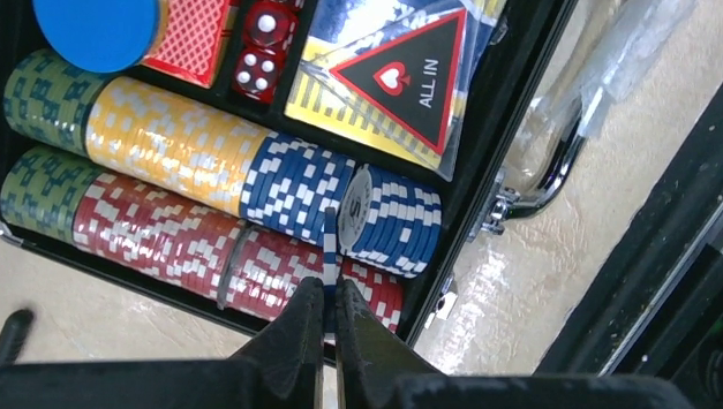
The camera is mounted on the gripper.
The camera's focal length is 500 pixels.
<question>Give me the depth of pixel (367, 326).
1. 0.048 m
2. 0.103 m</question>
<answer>2.</answer>
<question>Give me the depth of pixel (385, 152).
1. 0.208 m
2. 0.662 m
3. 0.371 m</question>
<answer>1.</answer>
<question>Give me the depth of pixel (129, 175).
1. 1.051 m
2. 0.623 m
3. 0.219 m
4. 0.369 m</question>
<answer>3.</answer>
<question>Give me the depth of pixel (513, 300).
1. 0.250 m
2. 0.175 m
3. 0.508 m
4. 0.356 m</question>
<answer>1.</answer>
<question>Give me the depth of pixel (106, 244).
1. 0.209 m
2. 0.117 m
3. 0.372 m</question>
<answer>1.</answer>
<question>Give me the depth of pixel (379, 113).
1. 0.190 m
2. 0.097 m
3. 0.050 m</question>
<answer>1.</answer>
